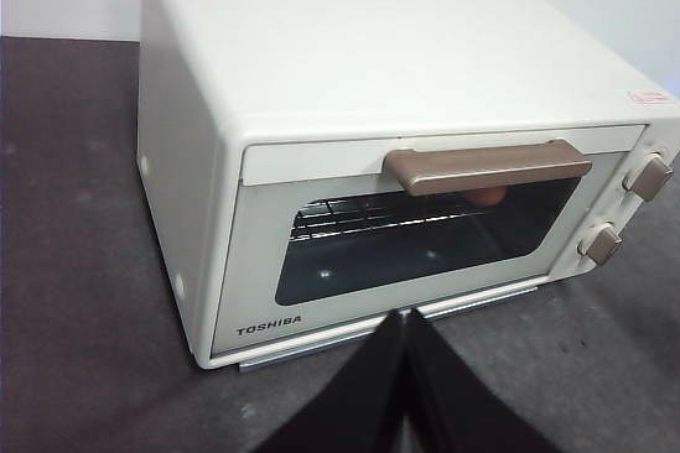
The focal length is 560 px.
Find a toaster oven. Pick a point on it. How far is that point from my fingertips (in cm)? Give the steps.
Where the fingertips would meet: at (410, 323), depth ≈ 12.3 cm
Toaster oven: at (364, 147), depth ≈ 28.3 cm
Forward = object depth - fingertip depth = 28.3 - 12.3 = 16.0 cm
Right of the fingertips ≈ -2.2 cm
Down from the fingertips ≈ -5.0 cm
Total distance = √(forward² + right² + down²) = √(16.0² + (-2.2)² + (-5.0)²) = 16.9 cm
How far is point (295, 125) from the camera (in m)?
0.259
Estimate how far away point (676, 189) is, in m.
0.802
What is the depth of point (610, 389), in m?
0.470
